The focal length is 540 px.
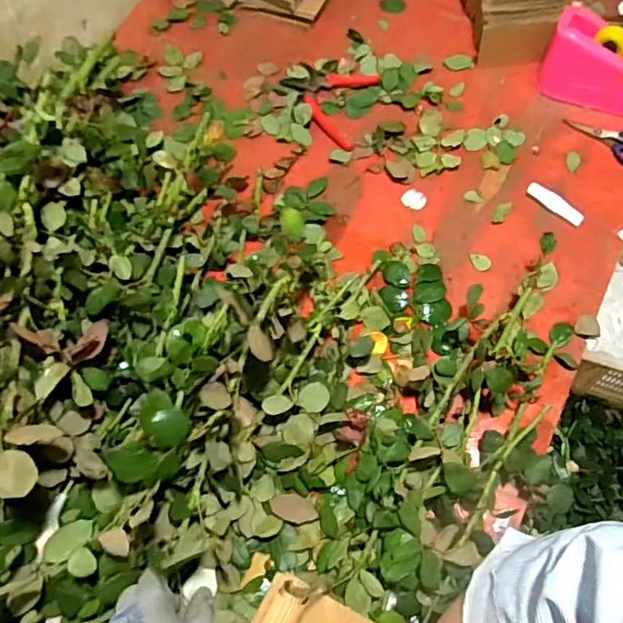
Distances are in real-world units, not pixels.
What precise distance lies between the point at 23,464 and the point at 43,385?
0.333 feet

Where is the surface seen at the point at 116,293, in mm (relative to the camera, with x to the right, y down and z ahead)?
(-216, -15, 687)

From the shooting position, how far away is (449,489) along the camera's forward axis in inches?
21.71

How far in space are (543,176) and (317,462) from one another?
533 millimetres

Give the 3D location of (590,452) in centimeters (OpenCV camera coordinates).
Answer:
(75.2, 37.7, 129.9)

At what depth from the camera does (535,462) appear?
561 mm

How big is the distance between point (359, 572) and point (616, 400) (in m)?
1.08

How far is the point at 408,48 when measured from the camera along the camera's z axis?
3.088ft

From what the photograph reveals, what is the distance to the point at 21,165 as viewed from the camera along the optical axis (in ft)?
2.08

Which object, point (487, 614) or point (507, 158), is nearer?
point (487, 614)

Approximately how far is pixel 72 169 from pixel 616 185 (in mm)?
738

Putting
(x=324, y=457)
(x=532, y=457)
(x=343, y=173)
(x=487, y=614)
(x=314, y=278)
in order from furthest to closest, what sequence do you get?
1. (x=343, y=173)
2. (x=314, y=278)
3. (x=324, y=457)
4. (x=532, y=457)
5. (x=487, y=614)

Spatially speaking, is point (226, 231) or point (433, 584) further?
point (226, 231)

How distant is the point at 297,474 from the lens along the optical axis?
63.5cm

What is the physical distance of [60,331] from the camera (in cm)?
64.1

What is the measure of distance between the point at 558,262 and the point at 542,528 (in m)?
0.87

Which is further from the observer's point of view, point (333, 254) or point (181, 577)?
point (333, 254)

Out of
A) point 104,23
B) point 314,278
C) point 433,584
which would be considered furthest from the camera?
point 104,23

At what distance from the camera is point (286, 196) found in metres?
0.84

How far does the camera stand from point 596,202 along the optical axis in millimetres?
745

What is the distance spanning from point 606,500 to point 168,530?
1110mm

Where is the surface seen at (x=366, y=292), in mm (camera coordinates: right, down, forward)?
(81, -22, 728)

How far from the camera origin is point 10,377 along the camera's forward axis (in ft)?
1.93
